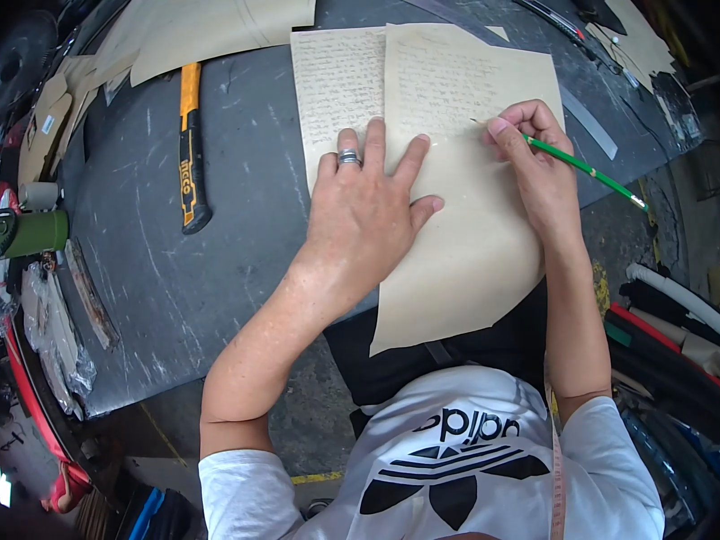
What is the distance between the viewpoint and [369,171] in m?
0.227

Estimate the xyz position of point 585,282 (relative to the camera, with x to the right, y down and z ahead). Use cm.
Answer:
(22.5, 0.9, 20.9)

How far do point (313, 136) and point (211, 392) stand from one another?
12.05 inches

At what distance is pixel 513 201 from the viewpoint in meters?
0.256

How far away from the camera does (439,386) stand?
1.142ft

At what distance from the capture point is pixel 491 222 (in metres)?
0.262

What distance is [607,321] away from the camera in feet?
3.389

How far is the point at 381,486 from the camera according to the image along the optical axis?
20.7 centimetres

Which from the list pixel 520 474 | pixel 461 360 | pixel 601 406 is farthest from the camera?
pixel 461 360

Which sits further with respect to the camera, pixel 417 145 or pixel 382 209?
pixel 417 145

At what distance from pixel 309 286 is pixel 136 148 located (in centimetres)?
40.5

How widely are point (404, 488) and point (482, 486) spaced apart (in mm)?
78

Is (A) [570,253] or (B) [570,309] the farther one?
(B) [570,309]

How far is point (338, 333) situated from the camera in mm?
480

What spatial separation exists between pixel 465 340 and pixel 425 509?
289mm

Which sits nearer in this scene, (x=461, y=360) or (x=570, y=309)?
(x=570, y=309)

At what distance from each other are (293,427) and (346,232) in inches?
56.83

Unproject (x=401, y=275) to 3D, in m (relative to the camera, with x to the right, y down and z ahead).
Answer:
(0.043, 0.006, 0.280)

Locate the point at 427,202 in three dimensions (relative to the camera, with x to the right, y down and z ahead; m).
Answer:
(0.064, -0.065, 0.255)

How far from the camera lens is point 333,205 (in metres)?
0.213

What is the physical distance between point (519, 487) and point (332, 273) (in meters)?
0.249

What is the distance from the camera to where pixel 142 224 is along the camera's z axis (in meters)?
0.319

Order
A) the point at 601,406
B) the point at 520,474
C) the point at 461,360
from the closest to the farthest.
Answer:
the point at 520,474 → the point at 601,406 → the point at 461,360
